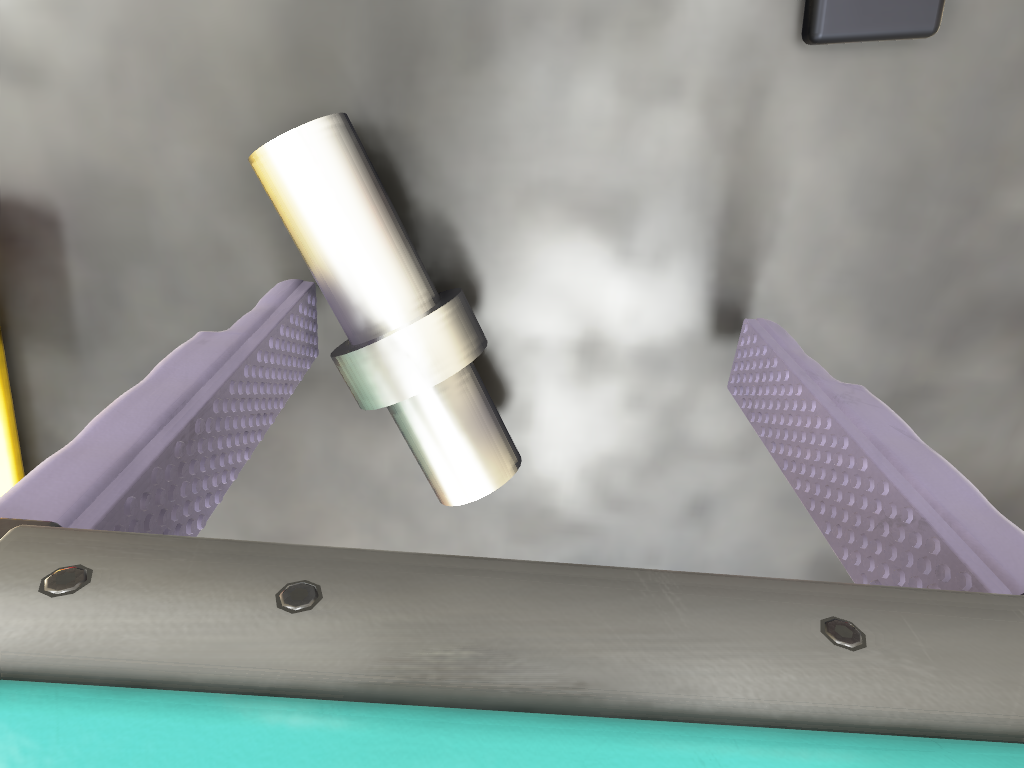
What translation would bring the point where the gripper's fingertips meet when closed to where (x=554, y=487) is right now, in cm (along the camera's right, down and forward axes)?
(1.1, 5.4, 4.7)

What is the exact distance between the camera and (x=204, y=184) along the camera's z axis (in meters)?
0.207

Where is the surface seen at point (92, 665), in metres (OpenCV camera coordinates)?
(-0.038, 0.026, 0.061)

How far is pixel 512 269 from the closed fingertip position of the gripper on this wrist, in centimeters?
2.5

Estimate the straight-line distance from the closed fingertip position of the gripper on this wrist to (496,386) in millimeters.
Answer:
34

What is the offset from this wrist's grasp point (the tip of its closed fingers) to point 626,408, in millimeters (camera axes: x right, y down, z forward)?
(36, 23, 32)

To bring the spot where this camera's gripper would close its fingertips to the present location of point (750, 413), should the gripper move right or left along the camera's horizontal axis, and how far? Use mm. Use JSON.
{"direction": "right", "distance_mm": 63}

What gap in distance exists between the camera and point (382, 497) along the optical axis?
0.842 feet

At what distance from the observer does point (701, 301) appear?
22.3 centimetres

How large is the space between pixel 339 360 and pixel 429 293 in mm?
32

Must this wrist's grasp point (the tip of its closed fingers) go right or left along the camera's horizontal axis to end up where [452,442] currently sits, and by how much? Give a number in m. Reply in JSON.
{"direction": "left", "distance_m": 0.023}

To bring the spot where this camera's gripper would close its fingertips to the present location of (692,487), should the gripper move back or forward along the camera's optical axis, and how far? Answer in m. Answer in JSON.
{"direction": "forward", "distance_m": 0.047}

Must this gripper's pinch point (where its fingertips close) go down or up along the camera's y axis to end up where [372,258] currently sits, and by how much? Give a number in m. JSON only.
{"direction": "up", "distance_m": 0.020}

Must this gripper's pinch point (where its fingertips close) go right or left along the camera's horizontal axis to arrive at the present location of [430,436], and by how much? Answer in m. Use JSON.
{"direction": "left", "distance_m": 0.029}

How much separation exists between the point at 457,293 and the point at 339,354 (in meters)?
0.038

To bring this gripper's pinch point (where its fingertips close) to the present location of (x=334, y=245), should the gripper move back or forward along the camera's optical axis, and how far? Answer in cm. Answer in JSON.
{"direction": "back", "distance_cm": 2.6}

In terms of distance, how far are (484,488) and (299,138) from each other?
110 mm

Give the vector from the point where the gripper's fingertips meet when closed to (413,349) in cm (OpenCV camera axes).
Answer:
(-3.2, 0.5, -2.4)

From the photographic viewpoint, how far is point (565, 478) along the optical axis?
0.253 metres

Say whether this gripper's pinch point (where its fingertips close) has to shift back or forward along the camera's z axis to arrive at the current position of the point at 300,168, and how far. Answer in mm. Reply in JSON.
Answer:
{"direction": "back", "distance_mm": 32}
